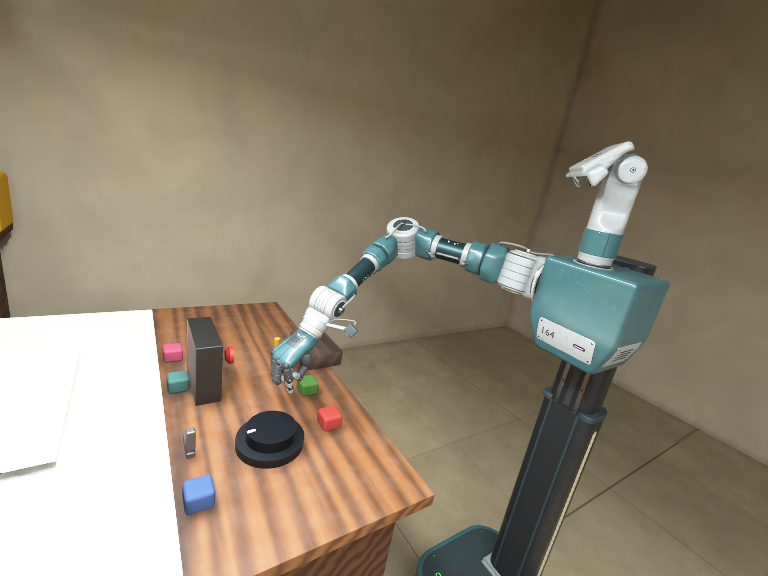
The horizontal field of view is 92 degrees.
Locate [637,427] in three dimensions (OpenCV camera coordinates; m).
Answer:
(1.781, 0.980, 2.621)

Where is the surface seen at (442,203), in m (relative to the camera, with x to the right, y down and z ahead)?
(0.479, -0.691, 3.054)

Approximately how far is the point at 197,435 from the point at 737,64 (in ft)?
12.163

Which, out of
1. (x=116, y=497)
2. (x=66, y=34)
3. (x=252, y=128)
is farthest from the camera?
(x=252, y=128)

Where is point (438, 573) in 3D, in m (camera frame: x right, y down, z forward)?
(0.174, 0.911, 1.191)

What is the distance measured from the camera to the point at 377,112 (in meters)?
2.489

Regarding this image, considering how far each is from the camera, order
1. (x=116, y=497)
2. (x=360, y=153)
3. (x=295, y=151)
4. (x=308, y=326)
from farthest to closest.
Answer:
(x=360, y=153)
(x=295, y=151)
(x=308, y=326)
(x=116, y=497)

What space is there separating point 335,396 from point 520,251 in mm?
636

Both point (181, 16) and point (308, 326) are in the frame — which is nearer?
point (308, 326)

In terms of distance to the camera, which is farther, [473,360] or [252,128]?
[473,360]

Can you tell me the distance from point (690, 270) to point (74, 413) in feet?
11.550

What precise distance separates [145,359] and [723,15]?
12.811 ft

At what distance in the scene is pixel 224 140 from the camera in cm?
207.2

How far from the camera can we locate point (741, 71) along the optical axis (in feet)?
8.113

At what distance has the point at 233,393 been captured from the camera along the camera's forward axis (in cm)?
99.8

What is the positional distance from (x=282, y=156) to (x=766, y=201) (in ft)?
10.123

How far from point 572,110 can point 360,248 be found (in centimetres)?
241.5

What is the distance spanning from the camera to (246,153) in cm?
215.3

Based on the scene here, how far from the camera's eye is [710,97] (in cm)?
261.0

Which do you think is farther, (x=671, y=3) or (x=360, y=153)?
(x=671, y=3)

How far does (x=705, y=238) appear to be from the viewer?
2.661m

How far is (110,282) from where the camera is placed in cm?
201.6

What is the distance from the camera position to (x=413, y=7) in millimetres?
2376
